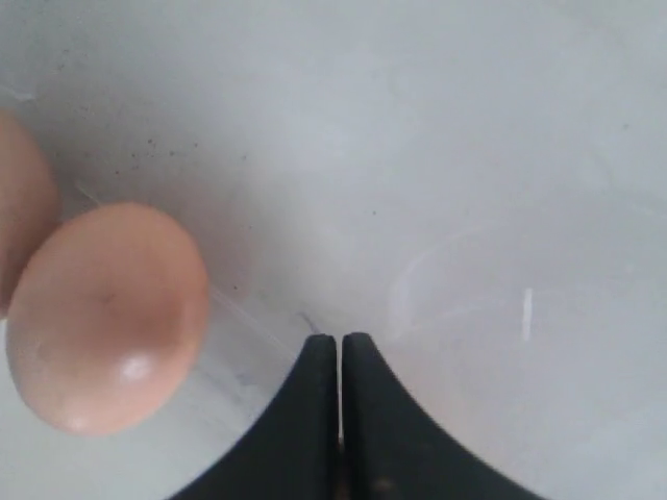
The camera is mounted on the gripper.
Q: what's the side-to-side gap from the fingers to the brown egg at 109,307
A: left: 4.7 centimetres
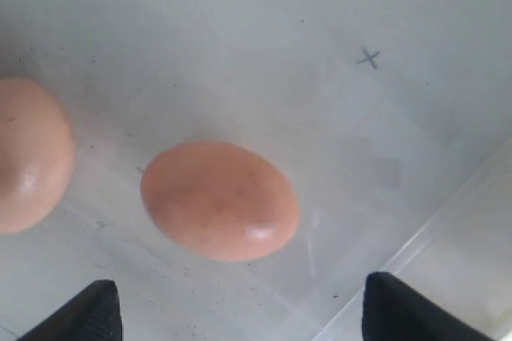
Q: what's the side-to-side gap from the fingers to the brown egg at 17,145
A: left: 7.4 centimetres
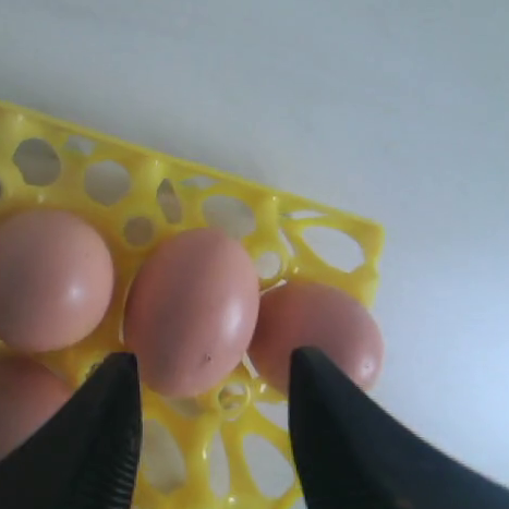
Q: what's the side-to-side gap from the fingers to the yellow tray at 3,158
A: left: 6.3 centimetres
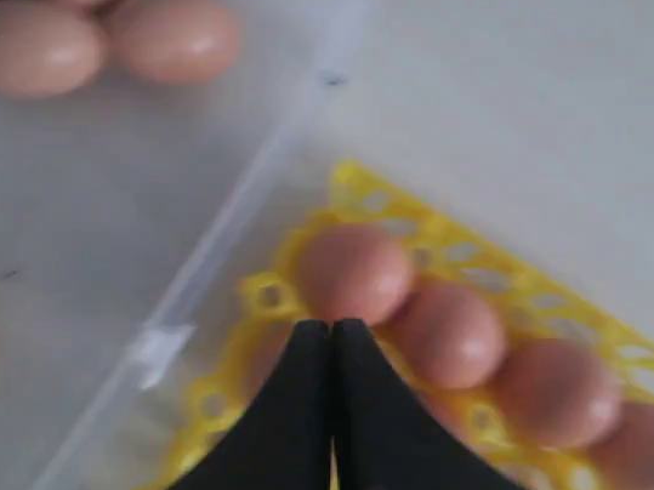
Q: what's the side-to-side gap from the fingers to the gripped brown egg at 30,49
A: left: 11.4 centimetres
